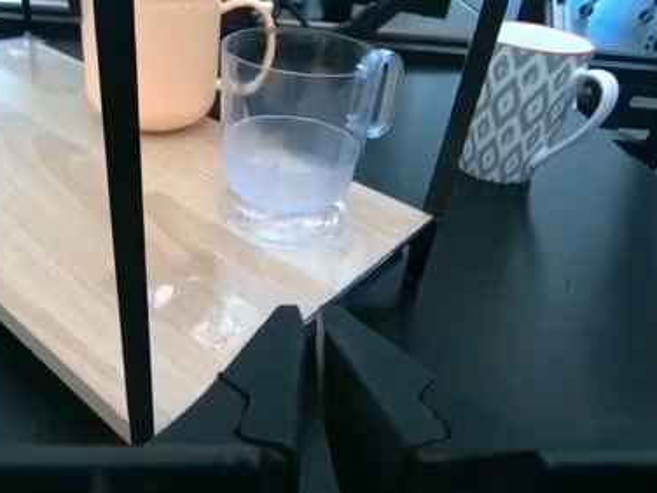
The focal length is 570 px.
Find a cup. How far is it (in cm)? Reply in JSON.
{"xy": [308, 102], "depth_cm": 23.6}
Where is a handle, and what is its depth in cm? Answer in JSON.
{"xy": [587, 74], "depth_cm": 38.2}
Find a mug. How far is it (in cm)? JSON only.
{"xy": [537, 76], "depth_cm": 38.3}
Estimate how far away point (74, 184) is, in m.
0.31
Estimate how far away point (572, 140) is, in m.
0.42
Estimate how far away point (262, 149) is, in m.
0.26
